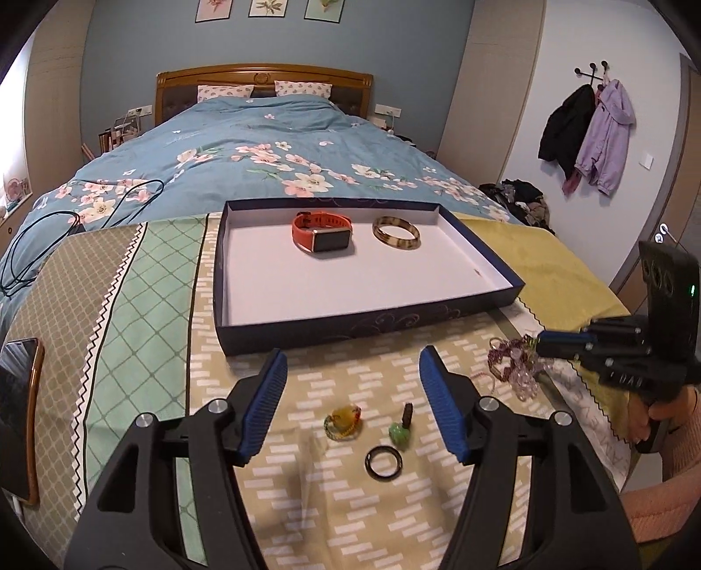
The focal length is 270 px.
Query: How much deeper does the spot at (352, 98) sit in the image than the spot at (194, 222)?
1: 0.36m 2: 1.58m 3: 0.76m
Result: 2
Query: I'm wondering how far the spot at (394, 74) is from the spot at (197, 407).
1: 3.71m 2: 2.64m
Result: 2
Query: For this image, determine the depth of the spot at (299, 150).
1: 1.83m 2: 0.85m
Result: 2
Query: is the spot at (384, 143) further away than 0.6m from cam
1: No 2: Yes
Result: 2
